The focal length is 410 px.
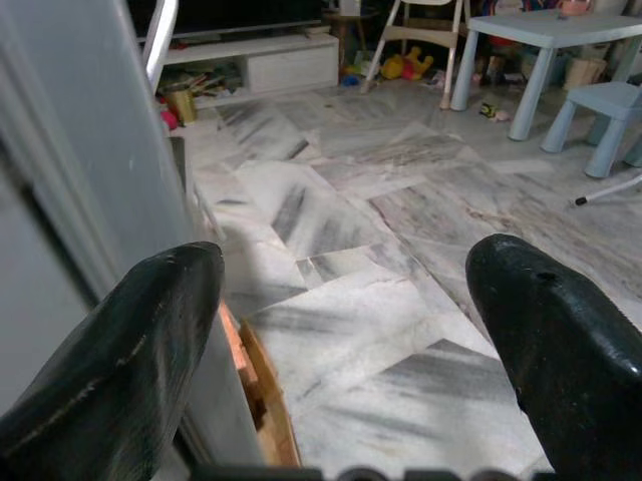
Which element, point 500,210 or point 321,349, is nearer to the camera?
point 321,349

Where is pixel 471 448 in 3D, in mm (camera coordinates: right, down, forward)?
(301, 427, 833)

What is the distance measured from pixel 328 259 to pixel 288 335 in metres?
0.31

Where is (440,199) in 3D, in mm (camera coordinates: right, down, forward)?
(435, -143, 1530)

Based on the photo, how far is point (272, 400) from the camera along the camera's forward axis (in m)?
0.87

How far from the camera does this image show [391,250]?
1.31 m

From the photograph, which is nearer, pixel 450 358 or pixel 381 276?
pixel 450 358

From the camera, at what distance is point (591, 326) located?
0.06m

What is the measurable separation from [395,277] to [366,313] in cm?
16.8

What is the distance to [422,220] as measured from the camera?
1425mm

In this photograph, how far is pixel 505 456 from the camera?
82.0cm

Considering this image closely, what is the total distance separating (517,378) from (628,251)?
5.012 ft

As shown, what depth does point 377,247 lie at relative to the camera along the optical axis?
4.325 ft

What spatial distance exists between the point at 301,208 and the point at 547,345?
1.44 metres

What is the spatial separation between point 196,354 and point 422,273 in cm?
118.5

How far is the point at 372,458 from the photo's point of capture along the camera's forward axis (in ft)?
2.70

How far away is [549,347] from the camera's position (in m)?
0.07

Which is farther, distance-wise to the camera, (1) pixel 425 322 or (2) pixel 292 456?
(1) pixel 425 322

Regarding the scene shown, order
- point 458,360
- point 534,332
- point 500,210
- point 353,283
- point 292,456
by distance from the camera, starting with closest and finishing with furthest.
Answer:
point 534,332, point 292,456, point 458,360, point 353,283, point 500,210

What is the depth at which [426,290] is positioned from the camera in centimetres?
116.5

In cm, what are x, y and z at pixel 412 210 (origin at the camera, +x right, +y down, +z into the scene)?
(31.9, -9.8, 147.6)

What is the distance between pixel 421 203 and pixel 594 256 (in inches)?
22.29

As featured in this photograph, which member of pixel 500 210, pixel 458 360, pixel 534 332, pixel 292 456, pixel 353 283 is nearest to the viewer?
pixel 534 332
